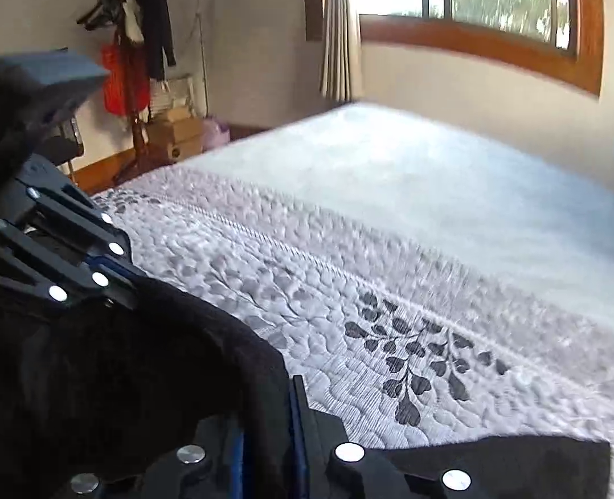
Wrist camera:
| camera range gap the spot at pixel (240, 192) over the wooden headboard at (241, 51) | Wooden headboard not visible. |
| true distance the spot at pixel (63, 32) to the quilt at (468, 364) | 237 centimetres. |
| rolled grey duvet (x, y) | Not in view. |
